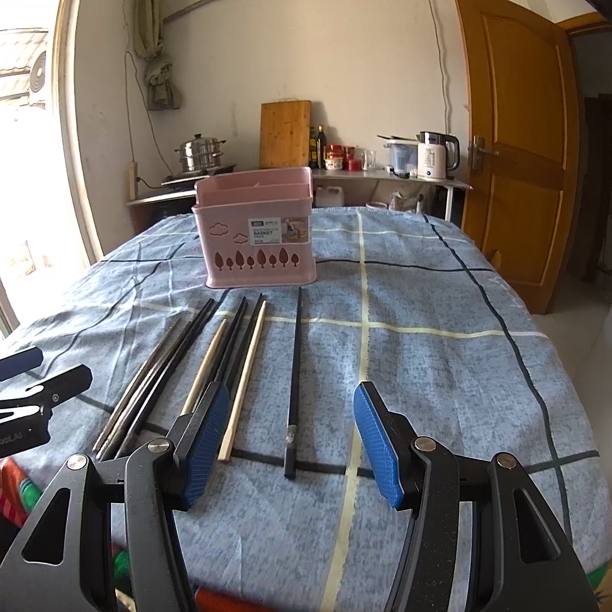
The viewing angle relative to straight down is 57°.
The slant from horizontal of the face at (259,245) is 86°.
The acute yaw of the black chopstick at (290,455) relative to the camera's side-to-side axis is 89°.
